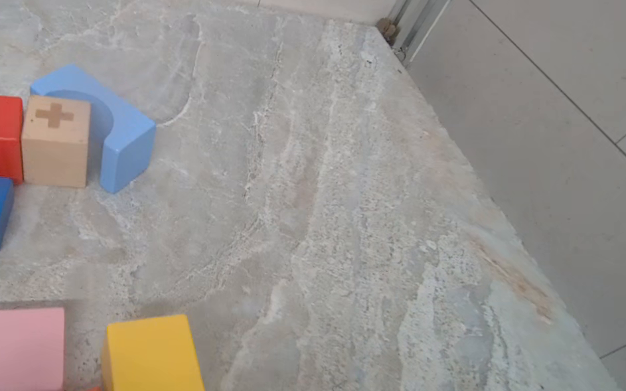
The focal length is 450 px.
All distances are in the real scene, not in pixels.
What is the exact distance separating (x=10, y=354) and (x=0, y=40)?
8.34 inches

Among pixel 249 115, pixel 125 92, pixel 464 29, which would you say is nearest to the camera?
pixel 125 92

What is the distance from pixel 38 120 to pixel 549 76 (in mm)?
373

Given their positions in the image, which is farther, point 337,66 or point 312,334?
point 337,66

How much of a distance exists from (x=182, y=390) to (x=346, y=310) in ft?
0.353

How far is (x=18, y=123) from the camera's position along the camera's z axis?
6.98 inches

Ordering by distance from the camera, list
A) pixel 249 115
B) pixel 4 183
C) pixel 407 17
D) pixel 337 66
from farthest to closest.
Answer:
1. pixel 407 17
2. pixel 337 66
3. pixel 249 115
4. pixel 4 183

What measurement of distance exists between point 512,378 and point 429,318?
4.4 cm

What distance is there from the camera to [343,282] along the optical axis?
24.4 cm

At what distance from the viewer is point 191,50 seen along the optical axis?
0.325 meters

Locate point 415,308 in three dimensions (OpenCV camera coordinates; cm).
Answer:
(4.8, 5.4, 25.5)

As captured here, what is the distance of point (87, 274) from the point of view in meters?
0.181

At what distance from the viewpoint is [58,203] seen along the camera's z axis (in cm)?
19.5

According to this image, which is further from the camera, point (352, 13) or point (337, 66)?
point (352, 13)

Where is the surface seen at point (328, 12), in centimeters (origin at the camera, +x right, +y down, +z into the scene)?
(1.0, -17.8, 48.4)

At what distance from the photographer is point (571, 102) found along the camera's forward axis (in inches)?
15.30

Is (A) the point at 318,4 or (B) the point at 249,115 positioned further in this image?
(A) the point at 318,4

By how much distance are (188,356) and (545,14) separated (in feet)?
1.253

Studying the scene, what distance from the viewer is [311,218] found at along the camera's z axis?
10.39 inches

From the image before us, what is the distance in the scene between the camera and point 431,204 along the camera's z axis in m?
0.319

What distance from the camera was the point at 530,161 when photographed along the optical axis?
41.1 centimetres

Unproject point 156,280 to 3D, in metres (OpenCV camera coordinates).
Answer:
(-0.072, 0.037, 0.195)

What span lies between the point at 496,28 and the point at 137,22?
0.309m
